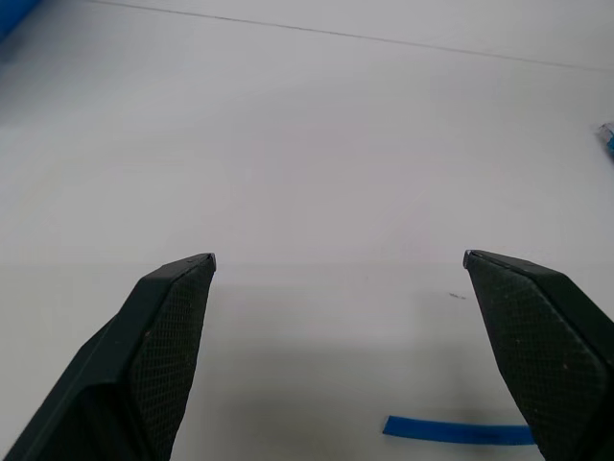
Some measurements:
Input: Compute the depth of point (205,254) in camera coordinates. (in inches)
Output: 3.9 inches.
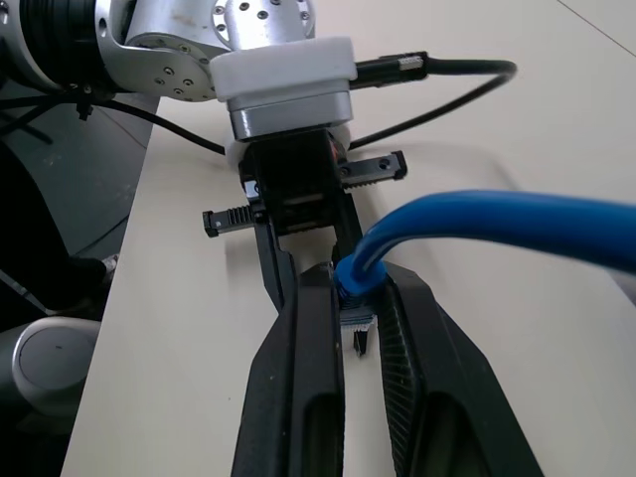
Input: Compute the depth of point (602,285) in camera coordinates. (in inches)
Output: 7.7 inches.
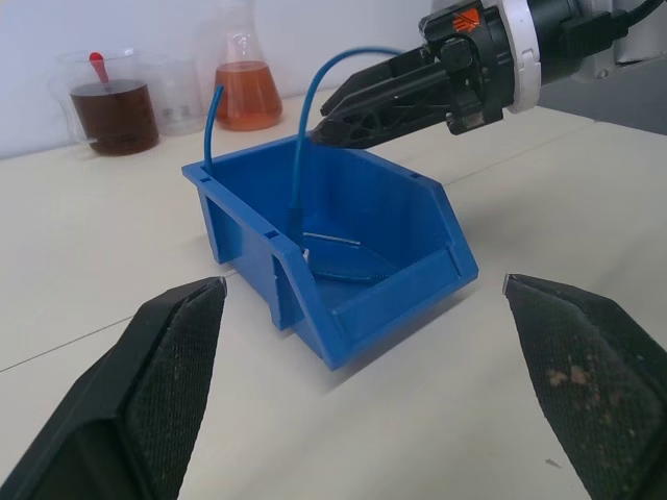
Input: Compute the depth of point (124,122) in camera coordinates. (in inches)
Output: 21.0 inches.
